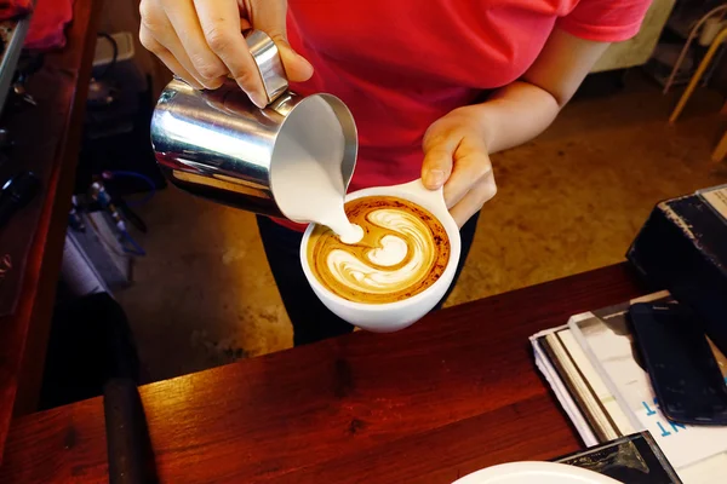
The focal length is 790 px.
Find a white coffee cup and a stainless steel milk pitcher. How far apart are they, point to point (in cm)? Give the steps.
White coffee cup: pixel (405, 306), depth ≈ 48.4 cm
Stainless steel milk pitcher: pixel (251, 139), depth ≈ 45.1 cm
Offset in the image plane ≈ 13.3 cm
Depth offset = 48.4 - 45.1 = 3.3 cm
Total distance = √(offset in the image plane² + depth offset²) = √(13.3² + 3.3²) = 13.7 cm
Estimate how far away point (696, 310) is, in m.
0.580
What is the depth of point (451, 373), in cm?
55.9
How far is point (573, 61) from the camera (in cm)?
63.4
